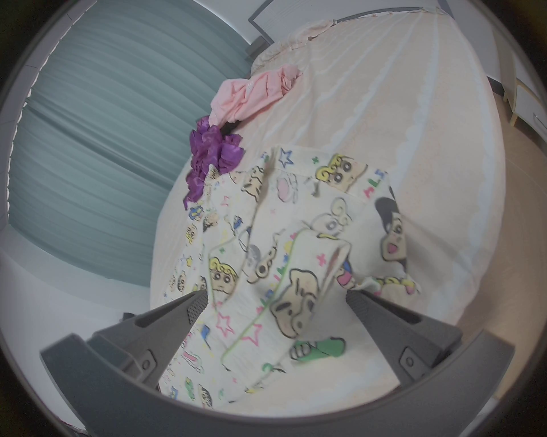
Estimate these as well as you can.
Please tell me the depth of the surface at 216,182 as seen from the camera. 260mm
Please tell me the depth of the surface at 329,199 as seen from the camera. 127mm
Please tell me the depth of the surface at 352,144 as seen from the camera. 134mm
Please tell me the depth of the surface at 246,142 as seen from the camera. 332mm
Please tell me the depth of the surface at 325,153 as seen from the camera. 134mm
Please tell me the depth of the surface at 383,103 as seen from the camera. 121mm
